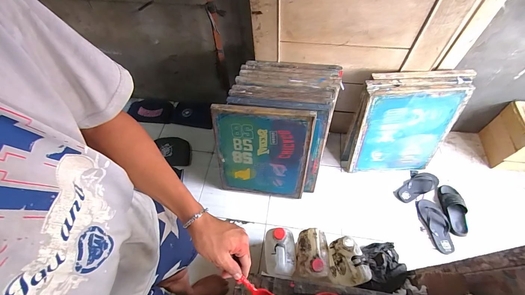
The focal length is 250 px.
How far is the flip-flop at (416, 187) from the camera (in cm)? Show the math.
Edge pixels: (395, 196), (435, 175)
True span ≈ 25.5 cm
Span in pixels = √((435 - 395)² + (196 - 175)²) = 45 px
Distance from the camera = focal length · true span / span in pixels = 250 · 25.5 / 45 = 141.7 cm
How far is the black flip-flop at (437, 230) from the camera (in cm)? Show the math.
Edge pixels: (421, 199), (452, 253)
True span ≈ 32.4 cm
Span in pixels = √((452 - 421)² + (253 - 199)²) = 62 px
Distance from the camera = focal length · true span / span in pixels = 250 · 32.4 / 62 = 130.6 cm
